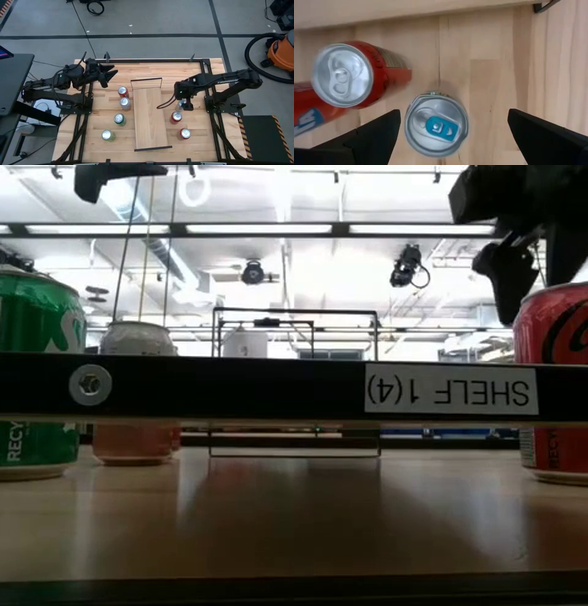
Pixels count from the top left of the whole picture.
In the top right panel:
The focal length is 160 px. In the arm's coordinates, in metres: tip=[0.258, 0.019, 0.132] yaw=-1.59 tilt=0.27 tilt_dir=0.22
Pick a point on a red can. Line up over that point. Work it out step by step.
Red can: pixel (346, 81)
Spot straight below the gripper: (456, 111)
Error right in the image ≈ -0.090 m
Error up in the image ≈ 0.021 m
Image right, in the arm's axes = (cos(yaw), sin(yaw)) = (cos(-1.59), sin(-1.59)) = (-0.019, -1.000)
Image up, in the arm's axes = (-sin(yaw), cos(yaw)) = (1.000, -0.019)
Move = error right × image right + error up × image up = -0.090 × (-0.019, -1.000) + 0.021 × (1.000, -0.019) = (0.023, 0.090) m
Goal = tip + move = (0.258, 0.019) + (0.023, 0.090) = (0.281, 0.109) m
Length of the move = √(0.023² + 0.090²) = 0.093 m
Lined up already (within 0.02 m)? 0.093 ≥ 0.02, so no
